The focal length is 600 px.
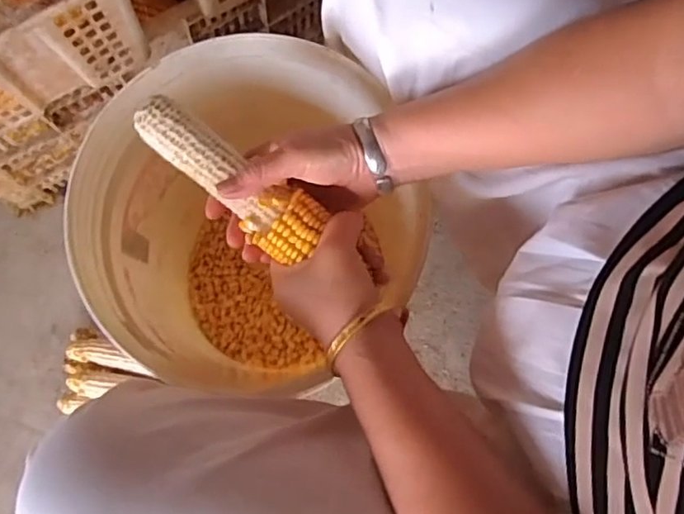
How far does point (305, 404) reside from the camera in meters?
0.424

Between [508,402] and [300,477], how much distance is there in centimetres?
12.7

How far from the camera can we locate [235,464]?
1.128 feet

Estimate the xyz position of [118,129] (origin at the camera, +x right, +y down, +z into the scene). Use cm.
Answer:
(-19.4, -11.1, 50.4)

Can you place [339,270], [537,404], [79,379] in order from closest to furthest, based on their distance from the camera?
1. [537,404]
2. [339,270]
3. [79,379]

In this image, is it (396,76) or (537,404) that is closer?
(537,404)

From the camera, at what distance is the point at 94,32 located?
485 millimetres

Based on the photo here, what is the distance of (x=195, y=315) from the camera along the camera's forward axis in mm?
798

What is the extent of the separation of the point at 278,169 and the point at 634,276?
219 millimetres

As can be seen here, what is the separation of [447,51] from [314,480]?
11.22 inches

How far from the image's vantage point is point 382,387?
360mm

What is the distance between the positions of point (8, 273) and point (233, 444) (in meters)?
0.649

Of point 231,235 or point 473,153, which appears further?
point 231,235

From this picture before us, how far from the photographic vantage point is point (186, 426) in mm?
352

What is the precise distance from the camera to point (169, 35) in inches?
25.01

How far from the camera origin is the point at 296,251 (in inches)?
16.42

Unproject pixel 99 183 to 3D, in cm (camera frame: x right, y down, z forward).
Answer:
(-20.9, -6.4, 50.3)

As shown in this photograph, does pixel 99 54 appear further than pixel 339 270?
Yes

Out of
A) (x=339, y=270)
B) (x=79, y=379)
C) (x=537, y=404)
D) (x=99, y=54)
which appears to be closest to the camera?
(x=537, y=404)

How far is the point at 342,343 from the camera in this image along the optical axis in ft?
1.239

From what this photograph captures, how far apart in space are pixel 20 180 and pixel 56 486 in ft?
1.730

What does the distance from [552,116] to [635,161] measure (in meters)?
0.067

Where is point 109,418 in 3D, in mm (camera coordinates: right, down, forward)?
(-136, 93, 352)
